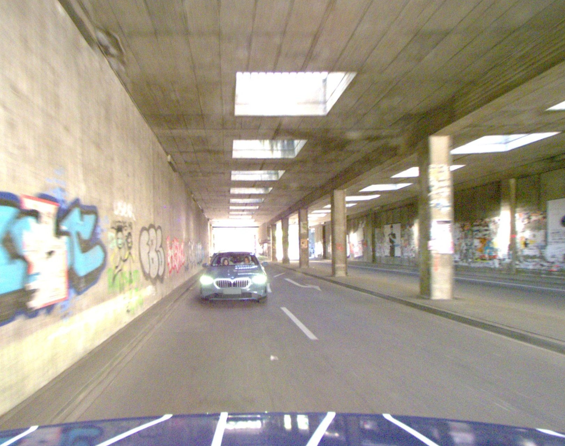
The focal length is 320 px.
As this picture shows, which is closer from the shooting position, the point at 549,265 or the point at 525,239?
the point at 549,265

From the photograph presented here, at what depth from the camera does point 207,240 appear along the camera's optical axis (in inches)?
1237

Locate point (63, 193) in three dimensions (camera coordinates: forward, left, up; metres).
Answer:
(3.70, 2.85, 0.39)

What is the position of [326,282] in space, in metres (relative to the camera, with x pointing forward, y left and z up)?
(14.58, -1.80, -2.71)

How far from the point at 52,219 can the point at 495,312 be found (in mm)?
8594

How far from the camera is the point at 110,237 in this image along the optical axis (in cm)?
510

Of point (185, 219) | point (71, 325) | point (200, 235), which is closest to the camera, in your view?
point (71, 325)

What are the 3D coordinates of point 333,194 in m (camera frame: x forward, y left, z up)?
(15.82, -2.14, 1.29)

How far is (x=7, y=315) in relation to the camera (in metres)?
2.49

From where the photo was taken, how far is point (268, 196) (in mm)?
20314

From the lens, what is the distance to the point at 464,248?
66.2ft

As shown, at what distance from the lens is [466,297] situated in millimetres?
10451

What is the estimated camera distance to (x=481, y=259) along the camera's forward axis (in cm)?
1899

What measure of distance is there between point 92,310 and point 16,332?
1.67 metres

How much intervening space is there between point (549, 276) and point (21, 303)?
61.1 ft

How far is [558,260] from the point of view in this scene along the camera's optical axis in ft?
49.8

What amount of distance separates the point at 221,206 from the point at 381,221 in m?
14.4

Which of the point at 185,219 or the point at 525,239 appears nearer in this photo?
the point at 185,219

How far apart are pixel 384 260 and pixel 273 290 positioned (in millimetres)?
18995

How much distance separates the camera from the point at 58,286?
11.2 feet

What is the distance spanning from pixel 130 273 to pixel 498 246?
59.0 ft

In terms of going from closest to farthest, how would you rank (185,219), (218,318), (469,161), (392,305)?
1. (218,318)
2. (392,305)
3. (469,161)
4. (185,219)
